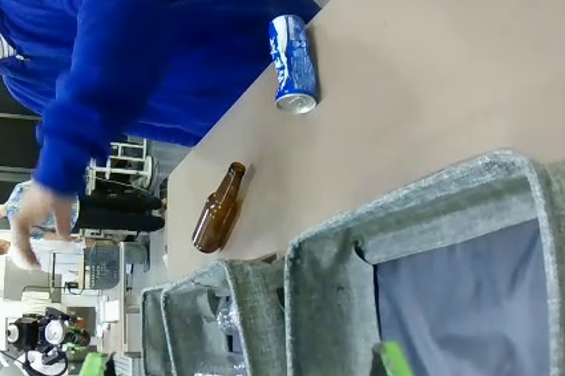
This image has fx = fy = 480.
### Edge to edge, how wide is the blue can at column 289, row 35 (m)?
0.046

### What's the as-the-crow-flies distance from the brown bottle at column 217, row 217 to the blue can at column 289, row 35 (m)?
0.343

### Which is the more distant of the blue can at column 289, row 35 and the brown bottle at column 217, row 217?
brown bottle

